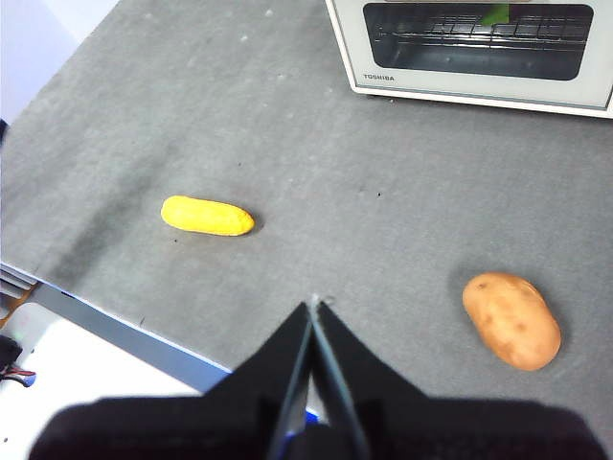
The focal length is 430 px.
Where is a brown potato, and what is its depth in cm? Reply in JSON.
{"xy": [512, 318], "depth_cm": 36.0}
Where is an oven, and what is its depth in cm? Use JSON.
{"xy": [469, 47], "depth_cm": 51.9}
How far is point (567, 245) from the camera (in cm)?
43.2
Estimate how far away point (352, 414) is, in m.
0.076
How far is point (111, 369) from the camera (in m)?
0.514
